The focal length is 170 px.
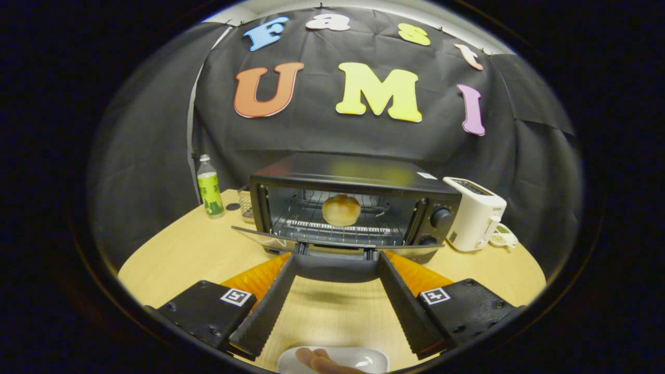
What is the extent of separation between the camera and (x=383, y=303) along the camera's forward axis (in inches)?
8.66

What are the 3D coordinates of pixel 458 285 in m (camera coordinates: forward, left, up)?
(0.065, -0.071, -0.062)

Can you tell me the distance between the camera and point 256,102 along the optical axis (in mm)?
541

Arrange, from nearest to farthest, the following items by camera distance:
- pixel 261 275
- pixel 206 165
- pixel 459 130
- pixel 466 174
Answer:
pixel 261 275, pixel 206 165, pixel 459 130, pixel 466 174

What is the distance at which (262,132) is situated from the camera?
578 mm

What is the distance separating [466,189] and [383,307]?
0.354 meters

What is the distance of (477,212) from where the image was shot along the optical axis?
0.918ft

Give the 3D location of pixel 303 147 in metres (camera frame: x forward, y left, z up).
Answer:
(0.595, 0.121, 0.194)

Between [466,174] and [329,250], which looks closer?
[329,250]

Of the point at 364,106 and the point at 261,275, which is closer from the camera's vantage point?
the point at 261,275

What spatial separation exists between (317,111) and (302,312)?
672 mm

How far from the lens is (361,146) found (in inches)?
23.32

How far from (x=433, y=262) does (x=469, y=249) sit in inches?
4.85

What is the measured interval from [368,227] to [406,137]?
436 millimetres

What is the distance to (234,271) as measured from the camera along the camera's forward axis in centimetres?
25.2

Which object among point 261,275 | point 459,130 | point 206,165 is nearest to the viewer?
point 261,275

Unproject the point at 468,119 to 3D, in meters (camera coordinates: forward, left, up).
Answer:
(0.527, -0.604, 0.390)

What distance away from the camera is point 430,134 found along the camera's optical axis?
1.878ft

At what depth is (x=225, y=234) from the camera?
35.9cm

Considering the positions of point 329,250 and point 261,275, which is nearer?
point 261,275

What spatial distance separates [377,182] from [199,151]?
85.2cm

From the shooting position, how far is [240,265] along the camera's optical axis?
274 millimetres

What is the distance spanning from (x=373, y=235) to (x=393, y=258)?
22.8cm
